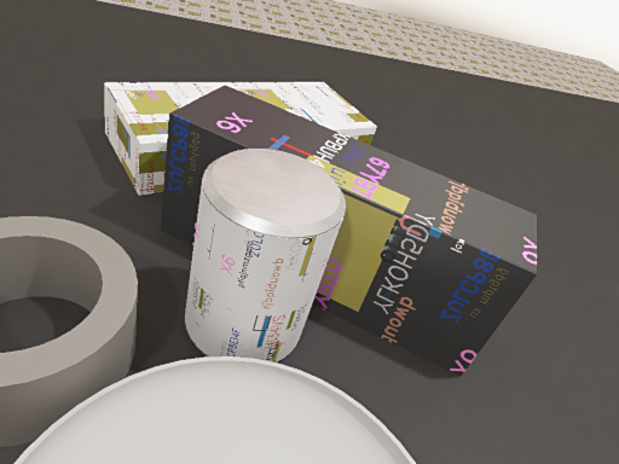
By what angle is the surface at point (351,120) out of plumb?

90°

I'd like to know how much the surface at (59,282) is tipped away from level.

90°

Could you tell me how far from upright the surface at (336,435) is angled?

60°

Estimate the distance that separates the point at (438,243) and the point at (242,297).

11 cm

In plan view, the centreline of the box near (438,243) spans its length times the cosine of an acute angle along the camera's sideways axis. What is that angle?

23°

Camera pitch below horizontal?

37°

